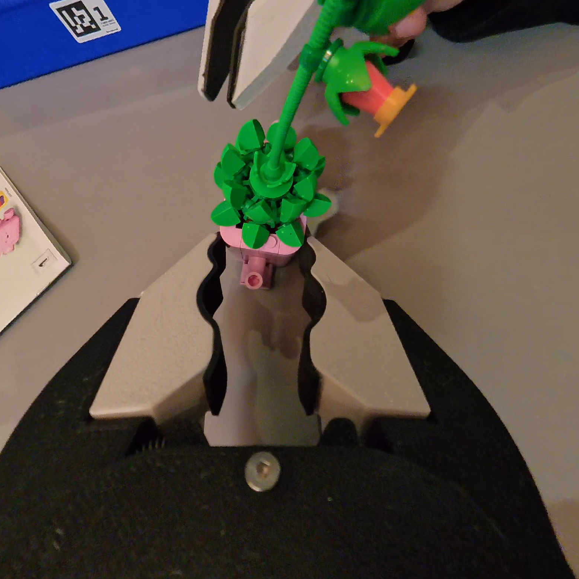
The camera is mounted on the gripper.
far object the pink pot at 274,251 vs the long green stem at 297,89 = the pink pot
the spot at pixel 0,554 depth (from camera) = 4.5 centimeters
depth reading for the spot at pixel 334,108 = 8.1 centimeters
